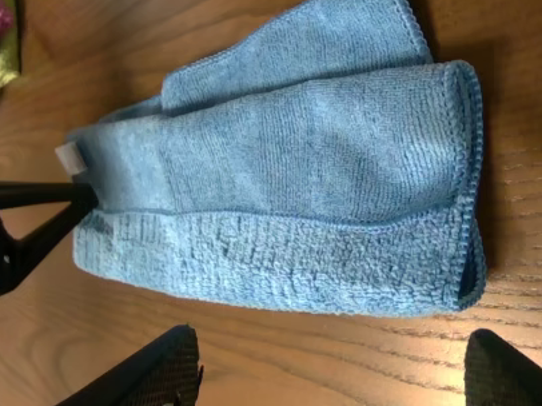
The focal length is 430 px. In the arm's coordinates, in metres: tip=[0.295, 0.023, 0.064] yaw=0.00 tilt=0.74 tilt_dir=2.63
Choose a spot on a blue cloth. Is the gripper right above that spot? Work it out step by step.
Blue cloth: at (287, 196)
Spot straight below the gripper: (428, 307)
Gap right in the image ≈ -0.077 m
Gap up in the image ≈ 0.029 m
Image right, in the arm's axes = (cos(yaw), sin(yaw)) = (cos(0.00), sin(0.00)) = (1.000, 0.000)
Image up, in the arm's axes = (-sin(yaw), cos(yaw)) = (0.000, 1.000)
Move = gap right × image right + gap up × image up = -0.077 × (1.000, 0.000) + 0.029 × (0.000, 1.000) = (-0.077, 0.029) m
Target = tip + move = (0.295, 0.023) + (-0.077, 0.029) = (0.218, 0.052) m
Length of the move = √((-0.077)² + 0.029²) = 0.082 m
Lined up (within 0.02 m)? 0.082 ≥ 0.02, so no
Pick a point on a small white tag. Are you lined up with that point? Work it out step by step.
Small white tag: at (68, 152)
Spot straight below the gripper: (428, 307)
Gap right in the image ≈ -0.273 m
Gap up in the image ≈ 0.050 m
Image right, in the arm's axes = (cos(yaw), sin(yaw)) = (cos(0.00), sin(0.00)) = (1.000, 0.000)
Image up, in the arm's axes = (-sin(yaw), cos(yaw)) = (0.000, 1.000)
Move = gap right × image right + gap up × image up = -0.273 × (1.000, 0.000) + 0.050 × (0.000, 1.000) = (-0.273, 0.050) m
Target = tip + move = (0.295, 0.023) + (-0.273, 0.050) = (0.022, 0.073) m
Length of the move = √((-0.273)² + 0.050²) = 0.278 m
Lined up (within 0.02 m)? 0.278 ≥ 0.02, so no
